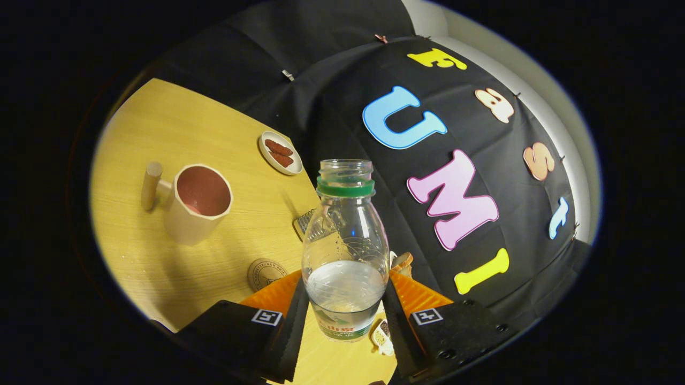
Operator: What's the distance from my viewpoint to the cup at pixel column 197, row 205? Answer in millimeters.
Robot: Around 189 mm
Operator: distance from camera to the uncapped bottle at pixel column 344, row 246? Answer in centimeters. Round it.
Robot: Around 9 cm
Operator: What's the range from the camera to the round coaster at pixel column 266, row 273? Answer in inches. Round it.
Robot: Around 10 in
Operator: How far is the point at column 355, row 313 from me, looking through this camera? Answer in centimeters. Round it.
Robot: Around 10 cm
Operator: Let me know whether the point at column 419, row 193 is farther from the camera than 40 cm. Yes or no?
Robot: Yes
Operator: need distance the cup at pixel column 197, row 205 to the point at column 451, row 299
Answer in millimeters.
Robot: Around 933 mm
